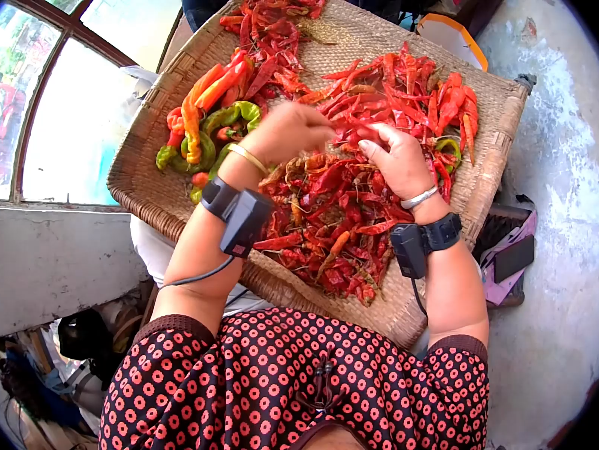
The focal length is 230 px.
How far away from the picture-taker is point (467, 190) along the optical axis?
313mm

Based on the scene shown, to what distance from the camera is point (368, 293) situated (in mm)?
360

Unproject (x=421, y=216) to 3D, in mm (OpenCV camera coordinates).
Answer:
(144, -9, 243)

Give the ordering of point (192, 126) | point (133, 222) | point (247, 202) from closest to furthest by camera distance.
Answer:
point (247, 202)
point (192, 126)
point (133, 222)

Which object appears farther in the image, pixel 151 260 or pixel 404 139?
pixel 151 260

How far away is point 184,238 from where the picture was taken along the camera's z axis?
0.790 ft

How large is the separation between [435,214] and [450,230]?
0.027 metres

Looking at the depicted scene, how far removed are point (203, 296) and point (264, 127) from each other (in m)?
0.209

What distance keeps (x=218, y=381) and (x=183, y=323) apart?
71 millimetres

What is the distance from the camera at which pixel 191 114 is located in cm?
30.2

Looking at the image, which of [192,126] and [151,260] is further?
[151,260]

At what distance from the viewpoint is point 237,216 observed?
0.711ft

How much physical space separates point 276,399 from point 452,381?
0.200 meters

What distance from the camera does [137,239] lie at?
0.337 m

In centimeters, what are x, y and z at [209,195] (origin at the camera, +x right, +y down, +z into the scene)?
(-9.8, -3.2, 23.6)

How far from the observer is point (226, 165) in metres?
0.235

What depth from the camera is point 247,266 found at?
318mm

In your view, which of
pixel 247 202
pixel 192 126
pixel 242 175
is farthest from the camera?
pixel 192 126

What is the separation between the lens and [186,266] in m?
0.236

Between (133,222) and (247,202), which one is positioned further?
(133,222)

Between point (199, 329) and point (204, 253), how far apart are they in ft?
0.273

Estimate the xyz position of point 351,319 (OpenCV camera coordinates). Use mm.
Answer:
(91, 163, 367)

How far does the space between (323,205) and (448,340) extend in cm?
28.3
